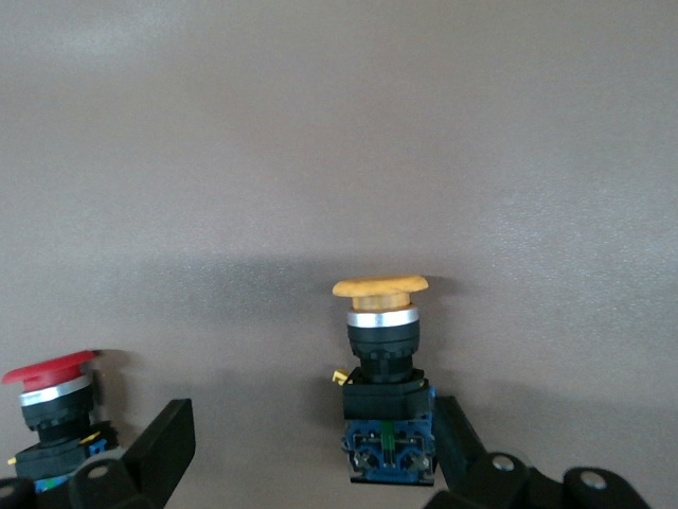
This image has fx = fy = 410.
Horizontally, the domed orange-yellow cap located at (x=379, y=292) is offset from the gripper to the right.
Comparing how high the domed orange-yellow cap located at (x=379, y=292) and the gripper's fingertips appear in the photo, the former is higher.
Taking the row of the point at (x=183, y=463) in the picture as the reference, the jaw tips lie above it.
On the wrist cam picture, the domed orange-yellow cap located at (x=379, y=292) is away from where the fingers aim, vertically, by 1.8 inches up.
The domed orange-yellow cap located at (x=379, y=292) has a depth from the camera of 6.1 inches.
